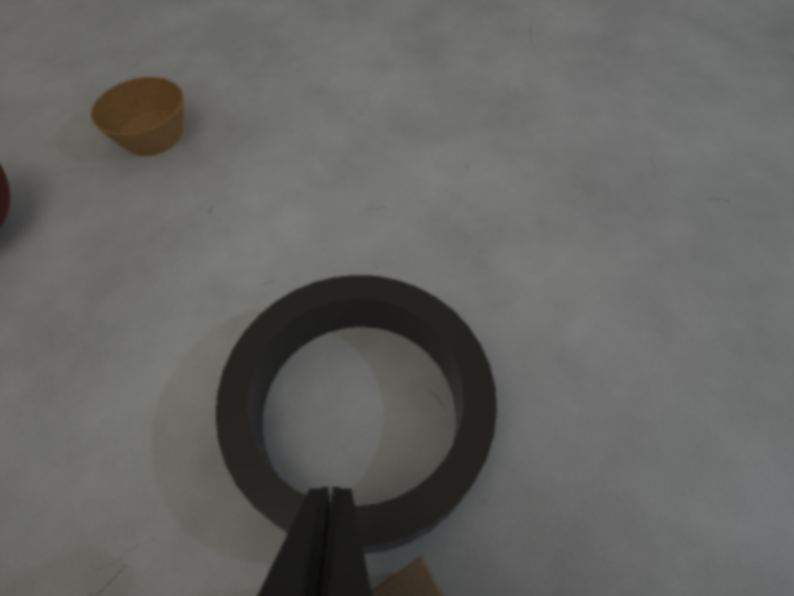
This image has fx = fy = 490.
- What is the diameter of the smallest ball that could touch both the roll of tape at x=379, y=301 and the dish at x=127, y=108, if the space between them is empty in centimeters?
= 13.3
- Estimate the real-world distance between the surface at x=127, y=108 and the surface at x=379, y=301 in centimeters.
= 20.6
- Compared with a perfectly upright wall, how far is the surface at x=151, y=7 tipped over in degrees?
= 90
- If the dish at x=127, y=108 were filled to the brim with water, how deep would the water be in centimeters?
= 1.7
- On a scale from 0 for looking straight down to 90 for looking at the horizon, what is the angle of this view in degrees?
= 32
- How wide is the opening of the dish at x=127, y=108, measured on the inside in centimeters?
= 4.8
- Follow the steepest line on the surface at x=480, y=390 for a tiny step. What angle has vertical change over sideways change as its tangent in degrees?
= 0
